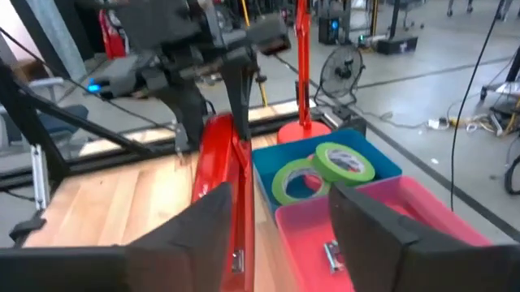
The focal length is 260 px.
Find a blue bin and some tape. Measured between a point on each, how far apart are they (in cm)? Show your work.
Blue bin: at (271, 157), depth: about 59.2 cm
Tape: at (340, 165), depth: about 50.9 cm
Offset across the image: about 12.8 cm
Depth offset = 59.2 - 50.9 = 8.3 cm
Distance = sqrt(offset across the image^2 + depth offset^2) = sqrt(12.8^2 + 8.3^2) = 15.3 cm
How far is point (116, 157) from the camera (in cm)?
71.5
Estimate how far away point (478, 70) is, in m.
3.183
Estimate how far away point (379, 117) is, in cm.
253.2
